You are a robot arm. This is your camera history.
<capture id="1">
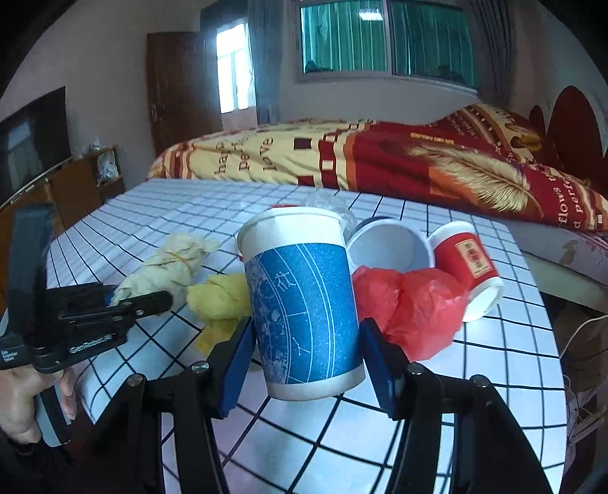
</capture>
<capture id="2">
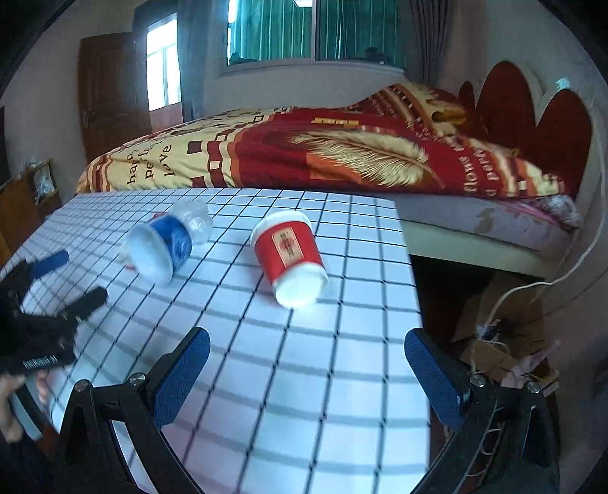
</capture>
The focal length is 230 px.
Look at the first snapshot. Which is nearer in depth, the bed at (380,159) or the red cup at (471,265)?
The red cup
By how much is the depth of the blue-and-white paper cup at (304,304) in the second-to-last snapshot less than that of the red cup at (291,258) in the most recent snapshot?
11.3 cm
